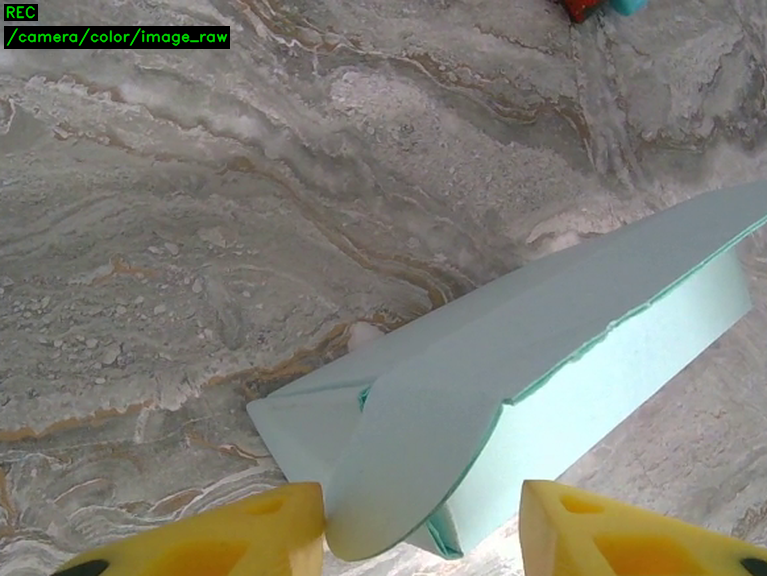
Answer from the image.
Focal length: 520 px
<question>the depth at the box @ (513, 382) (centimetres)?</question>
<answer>About 9.3 centimeters.</answer>
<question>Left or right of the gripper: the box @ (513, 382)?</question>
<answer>Right.</answer>
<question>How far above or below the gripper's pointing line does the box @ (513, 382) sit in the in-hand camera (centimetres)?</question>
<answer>2.1 centimeters up.</answer>
